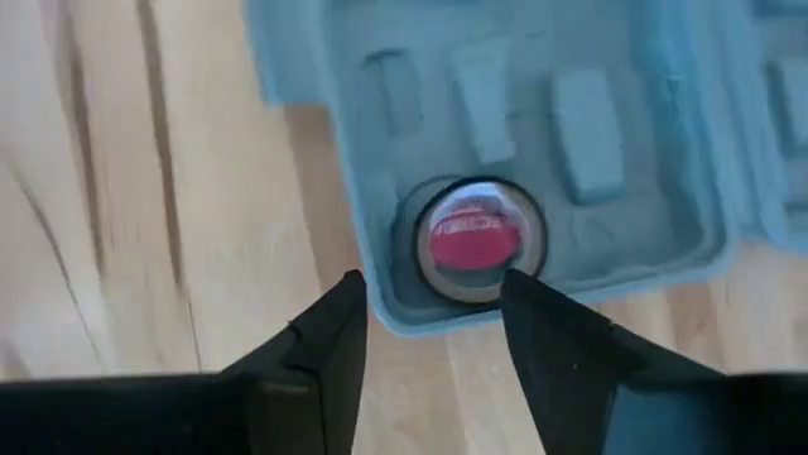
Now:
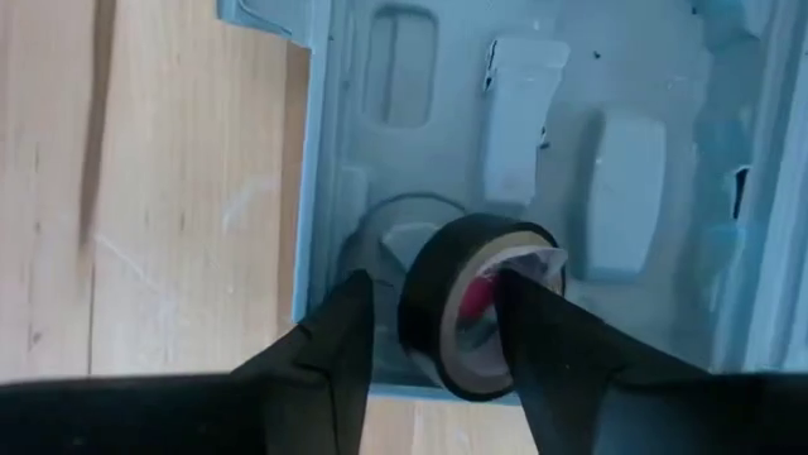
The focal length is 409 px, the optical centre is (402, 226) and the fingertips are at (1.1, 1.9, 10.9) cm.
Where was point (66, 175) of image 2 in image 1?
[158, 243]
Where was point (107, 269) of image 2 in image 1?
[199, 303]
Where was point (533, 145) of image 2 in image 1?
[501, 117]
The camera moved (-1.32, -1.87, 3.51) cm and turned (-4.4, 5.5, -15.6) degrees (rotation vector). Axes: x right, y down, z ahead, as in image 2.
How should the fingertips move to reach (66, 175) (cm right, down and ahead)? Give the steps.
Match in image 1: (158, 243)
Lens distortion: small
Without the rotation = (158, 243) rotated by (4.4, -5.5, 15.6) degrees = (109, 135)
Shift in x = 109 - 66 = 43 px
Pixels from centre = 109 - 402 = -293 px
Depth = (focal length · move right - pixels from centre · move ahead) / shift = (409 · (-1.32) - (-293) · 3.51) / 43 = (-539.88 - (-1028.43)) / 43 = 488.55 / 43 = 11.4 cm
Right of the camera = (x - centre x) · depth / focal length = (66 - 402) · 11.4 / 409 = -9.4 cm
Down from the camera = (y - centre y) · depth / focal length = (175 - 226) · 11.4 / 409 = -1.4 cm
Offset = (right, down, depth) - fingertips = (-9.4, -1.4, 11.4) - (1.1, 1.9, 10.9) = (-10.5, -3.3, 0.5) cm
Is that point where the fingertips would close? no
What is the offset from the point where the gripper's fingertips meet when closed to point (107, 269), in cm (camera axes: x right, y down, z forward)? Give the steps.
Match in image 1: (199, 303)
Lens distortion: small
Without the rotation = (199, 303) rotated by (4.4, -5.5, 15.6) degrees = (139, 209)
Shift in y = 209 - 269 = -60 px
Pixels from centre = 209 - 226 = -17 px
Depth = (focal length · move down - pixels from centre · move ahead) / shift = (409 · (-1.87) - (-17) · 3.51) / (-60) = (-764.83 - (-59.67)) / (-60) = -705.16 / (-60) = 11.8 cm
Right of the camera = (x - centre x) · depth / focal length = (107 - 402) · 11.8 / 409 = -8.5 cm
Down from the camera = (y - centre y) · depth / focal length = (269 - 226) · 11.8 / 409 = 1.2 cm
Offset = (right, down, depth) - fingertips = (-8.5, 1.2, 11.8) - (1.1, 1.9, 10.9) = (-9.6, -0.7, 0.9) cm
Is that point where the fingertips would close? no
